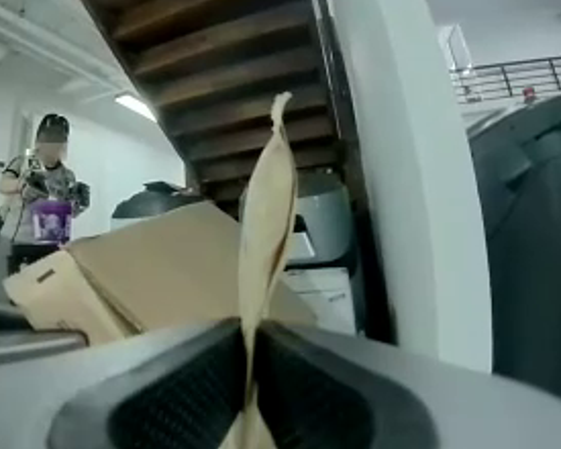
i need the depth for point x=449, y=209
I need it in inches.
18.8 in
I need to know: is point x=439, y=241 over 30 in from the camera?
no
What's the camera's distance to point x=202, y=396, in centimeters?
9.5 cm
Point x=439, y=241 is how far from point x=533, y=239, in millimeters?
276 mm
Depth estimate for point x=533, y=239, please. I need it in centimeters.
55.5 cm
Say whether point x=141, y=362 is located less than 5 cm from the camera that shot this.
no
